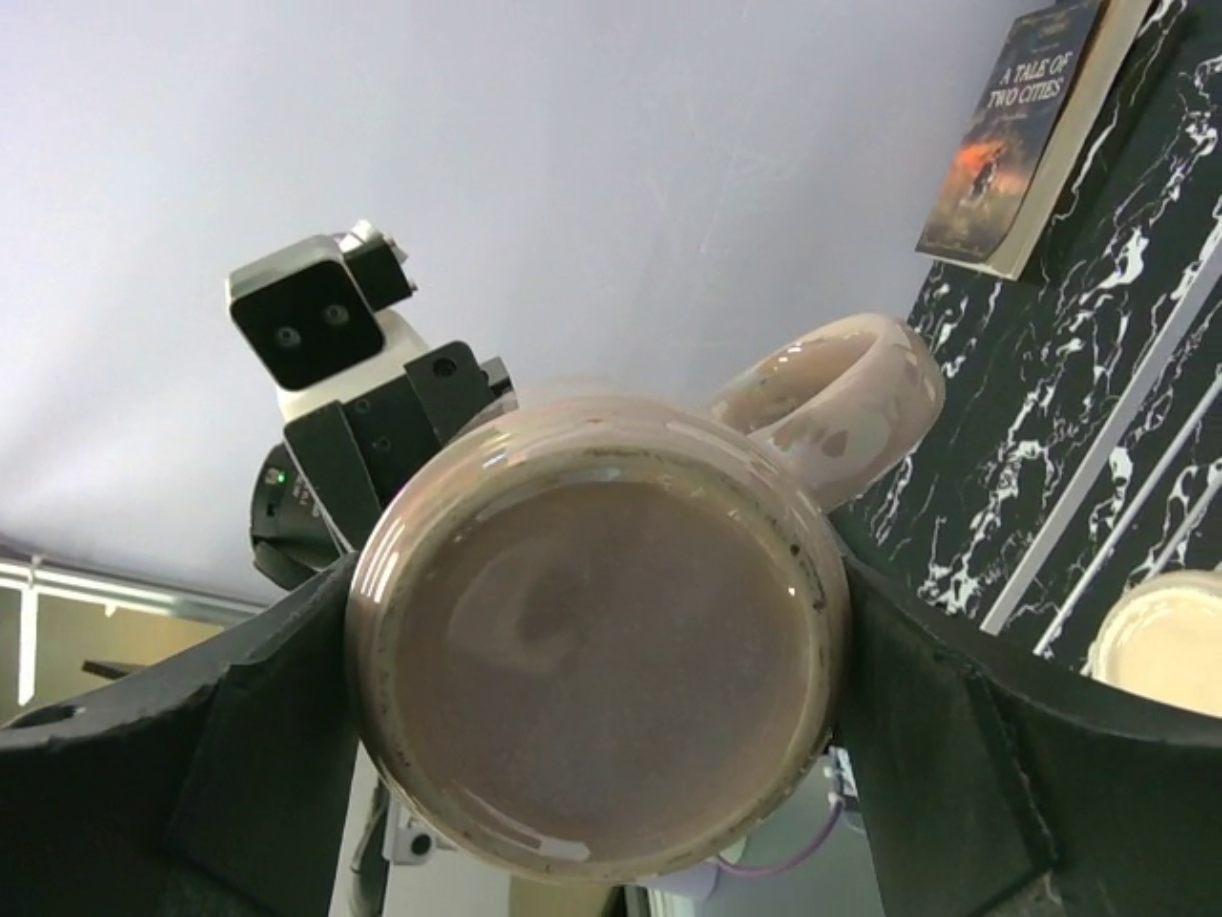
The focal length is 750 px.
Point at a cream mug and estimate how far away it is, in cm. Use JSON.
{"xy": [600, 600], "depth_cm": 11.3}
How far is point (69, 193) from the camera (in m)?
0.67
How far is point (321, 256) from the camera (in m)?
0.25
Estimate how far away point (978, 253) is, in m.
0.61
